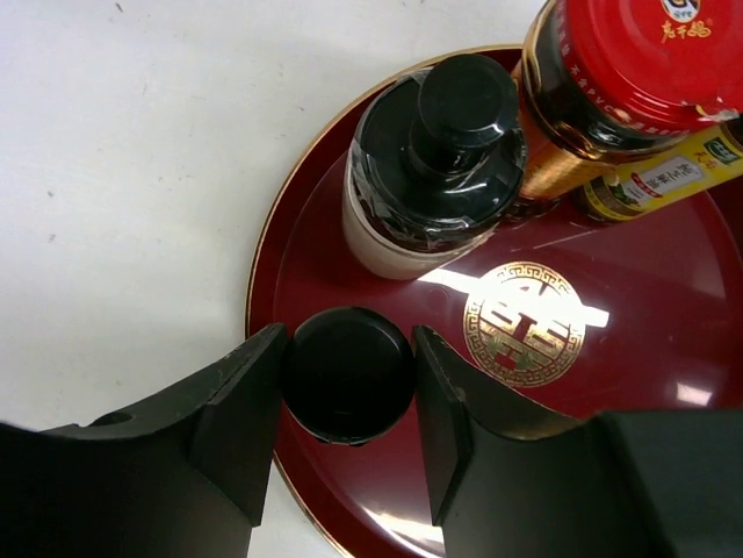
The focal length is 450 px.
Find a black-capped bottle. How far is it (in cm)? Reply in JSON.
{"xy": [437, 154], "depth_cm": 12.3}
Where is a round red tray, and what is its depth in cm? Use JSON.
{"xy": [594, 319], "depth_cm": 25.7}
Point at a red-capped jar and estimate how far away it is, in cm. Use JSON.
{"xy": [622, 76], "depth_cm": 12.3}
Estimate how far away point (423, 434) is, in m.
0.12
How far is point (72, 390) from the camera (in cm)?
24.0
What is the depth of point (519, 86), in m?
0.17
